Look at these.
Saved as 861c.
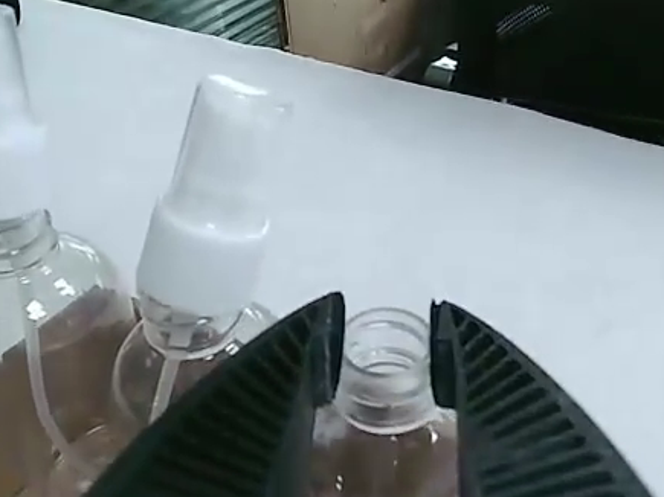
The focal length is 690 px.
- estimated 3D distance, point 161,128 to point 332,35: 0.701 meters.
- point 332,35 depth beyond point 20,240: 0.907 meters.
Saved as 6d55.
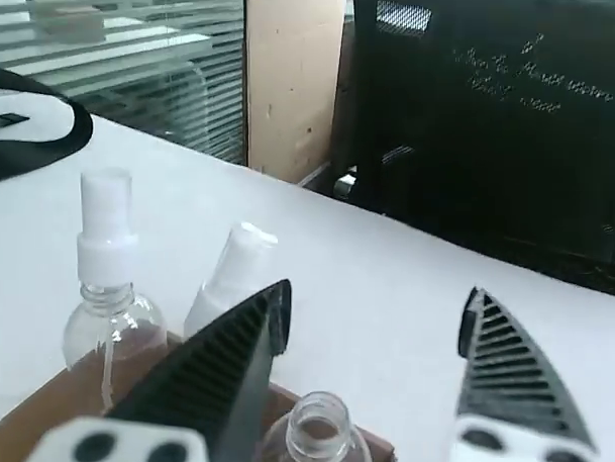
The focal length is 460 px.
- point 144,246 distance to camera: 0.396 meters.
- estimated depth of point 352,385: 0.291 meters.
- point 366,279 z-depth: 0.375 meters.
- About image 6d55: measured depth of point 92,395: 0.200 meters.
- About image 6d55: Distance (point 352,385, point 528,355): 0.205 meters.
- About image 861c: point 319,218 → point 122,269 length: 0.093 meters.
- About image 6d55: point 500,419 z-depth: 0.080 meters.
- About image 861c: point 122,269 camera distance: 0.326 meters.
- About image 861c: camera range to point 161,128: 0.417 meters.
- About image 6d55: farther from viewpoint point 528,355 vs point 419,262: Point 419,262.
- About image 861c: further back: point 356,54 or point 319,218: Point 356,54.
